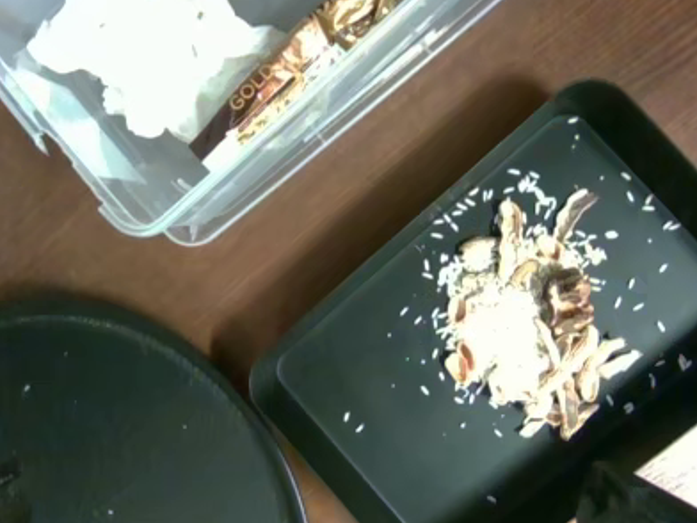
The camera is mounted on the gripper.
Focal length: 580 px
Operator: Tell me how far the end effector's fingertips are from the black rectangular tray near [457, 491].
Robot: 30.9 centimeters
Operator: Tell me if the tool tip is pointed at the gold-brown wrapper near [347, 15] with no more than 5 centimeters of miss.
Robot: no
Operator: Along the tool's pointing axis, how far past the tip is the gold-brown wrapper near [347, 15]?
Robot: 29.9 centimeters
